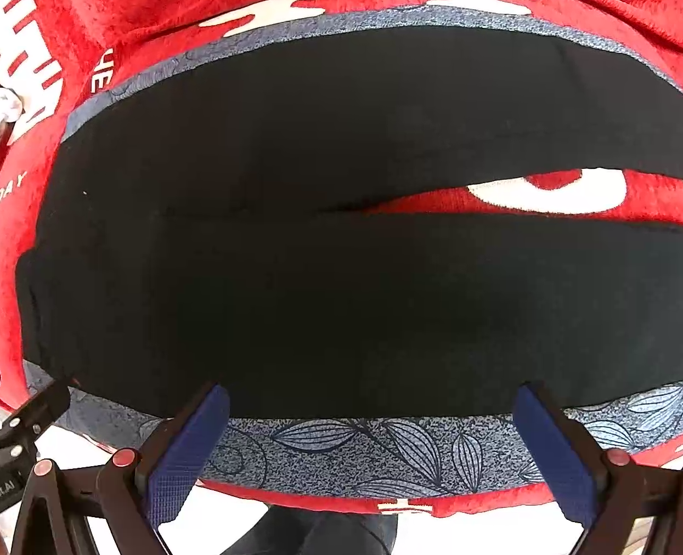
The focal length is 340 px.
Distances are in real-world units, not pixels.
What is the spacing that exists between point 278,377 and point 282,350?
0.015m

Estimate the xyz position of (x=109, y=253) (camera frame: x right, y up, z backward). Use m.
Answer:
(-0.173, 0.018, -0.206)

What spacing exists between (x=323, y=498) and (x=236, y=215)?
18.8 cm

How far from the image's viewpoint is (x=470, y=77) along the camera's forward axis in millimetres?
191

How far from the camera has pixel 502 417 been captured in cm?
15.9

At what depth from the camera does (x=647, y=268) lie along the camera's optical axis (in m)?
0.147

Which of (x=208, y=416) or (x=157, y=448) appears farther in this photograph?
(x=208, y=416)

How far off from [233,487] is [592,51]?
45.2 centimetres

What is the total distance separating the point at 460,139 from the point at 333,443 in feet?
0.641

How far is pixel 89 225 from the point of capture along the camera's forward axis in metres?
0.218

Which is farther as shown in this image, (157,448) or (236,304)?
(236,304)

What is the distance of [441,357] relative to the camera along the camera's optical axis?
0.169 metres

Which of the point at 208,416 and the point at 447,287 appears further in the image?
the point at 447,287

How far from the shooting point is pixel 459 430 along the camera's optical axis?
0.161 m

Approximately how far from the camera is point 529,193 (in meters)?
0.174

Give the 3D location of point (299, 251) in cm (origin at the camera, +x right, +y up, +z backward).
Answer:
(-2.4, 1.4, -18.7)

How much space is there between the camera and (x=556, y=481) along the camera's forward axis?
0.070 metres
